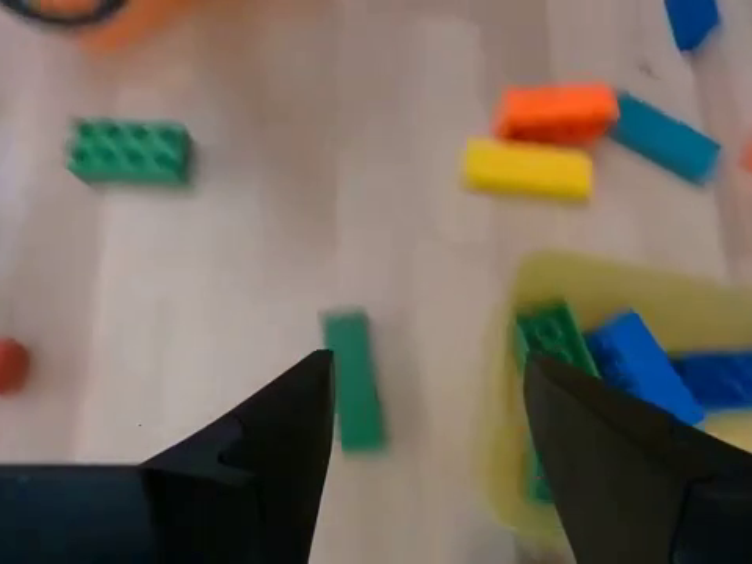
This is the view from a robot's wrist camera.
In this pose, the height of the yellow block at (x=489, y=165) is 19 mm.
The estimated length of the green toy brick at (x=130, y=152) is 68 mm.
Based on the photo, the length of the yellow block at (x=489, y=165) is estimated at 75 mm.
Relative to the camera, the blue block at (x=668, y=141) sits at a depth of 309 mm.
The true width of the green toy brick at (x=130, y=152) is 37 mm.
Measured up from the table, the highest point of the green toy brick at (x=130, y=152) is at 22 mm.
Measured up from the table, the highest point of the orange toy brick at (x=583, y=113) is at 34 mm.
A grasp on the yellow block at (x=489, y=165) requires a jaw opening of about 29 mm.
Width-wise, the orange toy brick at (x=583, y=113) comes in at 33 mm.
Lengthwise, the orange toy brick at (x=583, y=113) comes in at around 67 mm.
